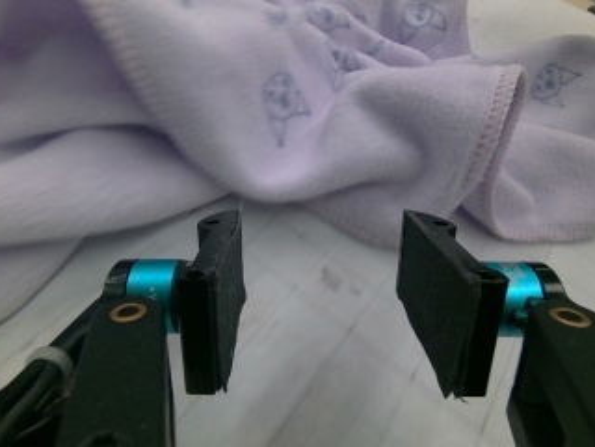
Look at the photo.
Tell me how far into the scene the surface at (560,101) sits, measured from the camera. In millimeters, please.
236mm or so.
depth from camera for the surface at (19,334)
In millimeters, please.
It's 114mm away.
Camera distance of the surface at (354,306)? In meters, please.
The camera is 0.139m from the surface at (354,306).
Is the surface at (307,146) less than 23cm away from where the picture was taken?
yep
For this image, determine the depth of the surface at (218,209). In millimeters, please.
156mm, roughly.
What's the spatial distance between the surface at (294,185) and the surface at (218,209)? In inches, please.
I get 1.2in.
